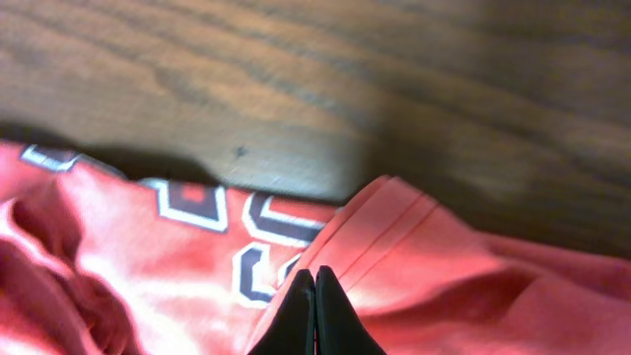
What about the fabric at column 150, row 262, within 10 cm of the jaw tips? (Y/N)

Y

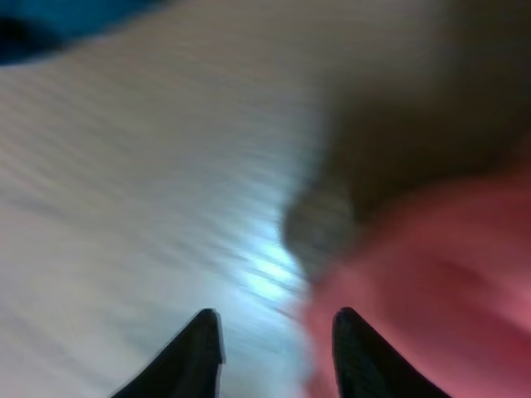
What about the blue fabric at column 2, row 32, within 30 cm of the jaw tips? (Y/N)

Y

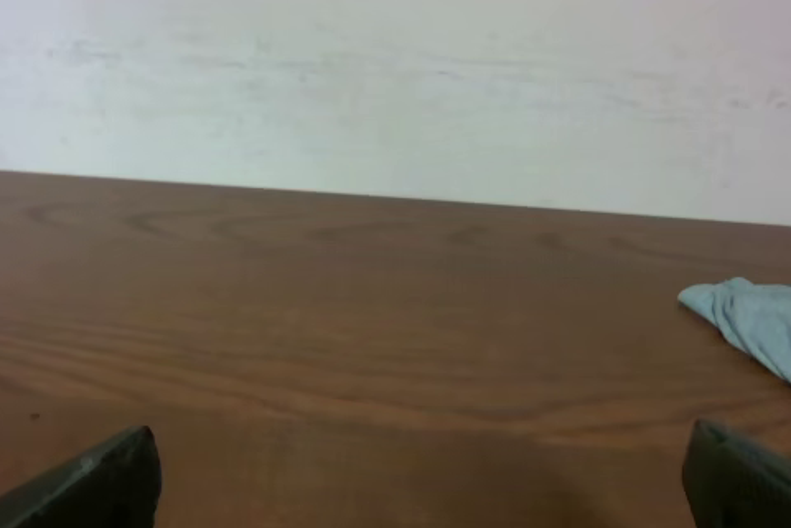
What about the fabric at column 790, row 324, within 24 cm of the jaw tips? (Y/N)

N

